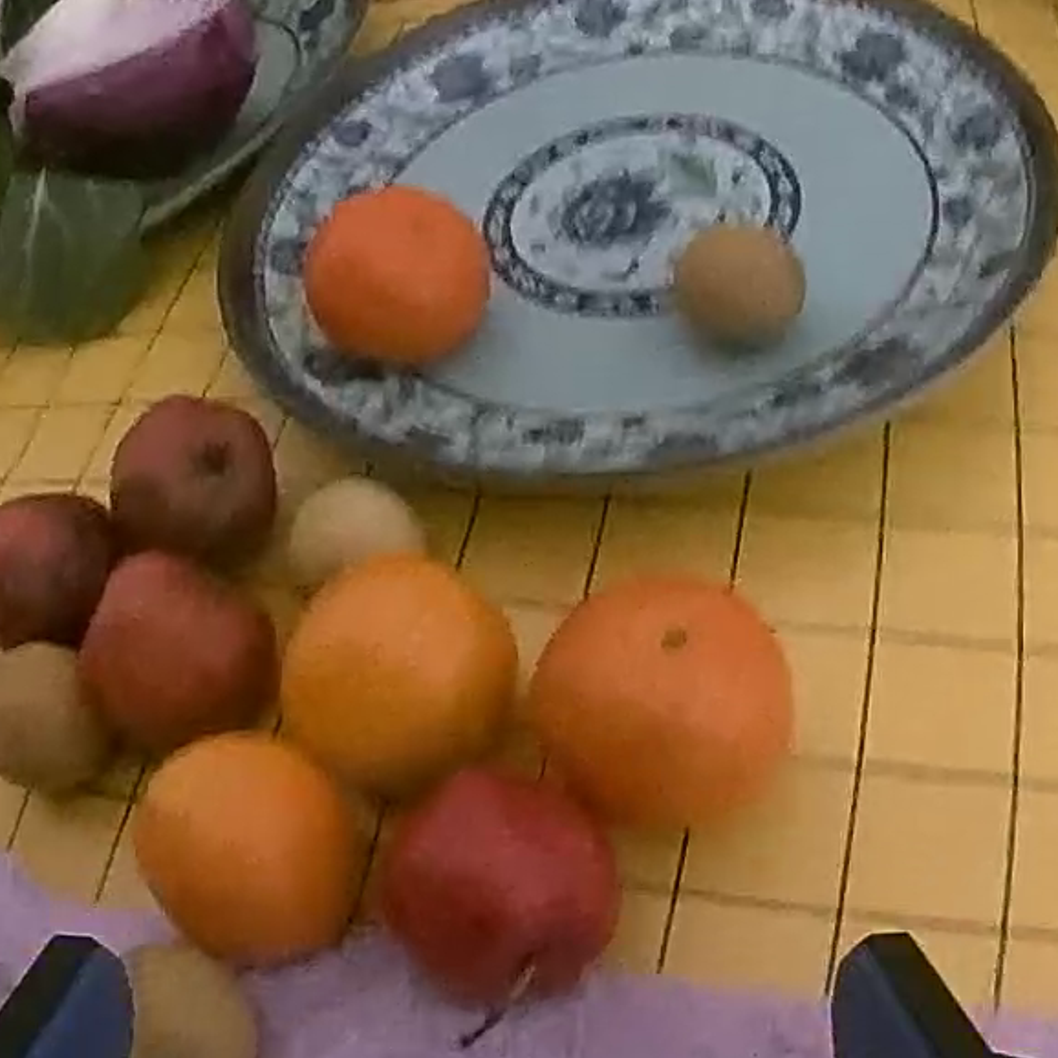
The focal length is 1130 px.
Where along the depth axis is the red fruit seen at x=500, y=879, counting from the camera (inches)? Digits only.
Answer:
5.4
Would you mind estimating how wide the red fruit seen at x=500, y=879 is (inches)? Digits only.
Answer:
1.2
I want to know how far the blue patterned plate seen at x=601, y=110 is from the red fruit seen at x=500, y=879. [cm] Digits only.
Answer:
19.3
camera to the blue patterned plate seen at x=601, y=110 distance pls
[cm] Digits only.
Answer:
24.6
